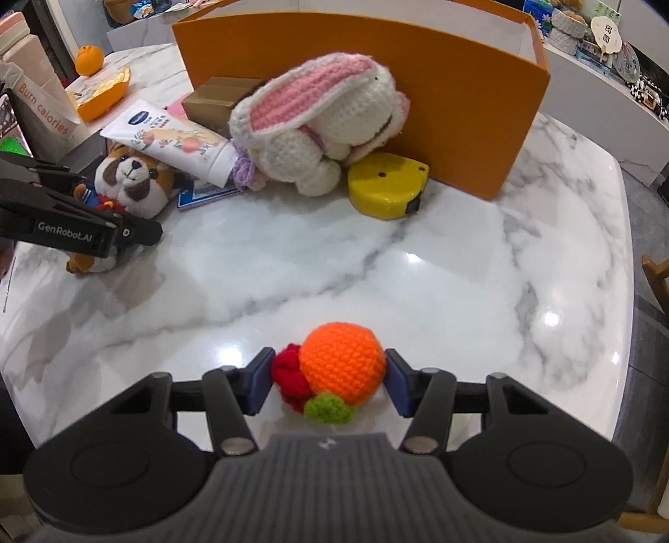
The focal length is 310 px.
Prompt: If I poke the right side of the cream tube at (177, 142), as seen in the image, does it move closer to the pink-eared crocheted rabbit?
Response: No

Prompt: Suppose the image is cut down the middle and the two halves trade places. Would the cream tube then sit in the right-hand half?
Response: Yes

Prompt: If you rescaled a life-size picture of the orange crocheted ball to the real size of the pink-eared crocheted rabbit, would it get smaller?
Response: No

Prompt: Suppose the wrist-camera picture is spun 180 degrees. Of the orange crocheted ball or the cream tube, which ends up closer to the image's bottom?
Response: The cream tube

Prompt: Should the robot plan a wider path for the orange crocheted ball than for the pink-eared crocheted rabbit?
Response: No

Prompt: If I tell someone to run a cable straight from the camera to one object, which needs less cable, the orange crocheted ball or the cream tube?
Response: The orange crocheted ball

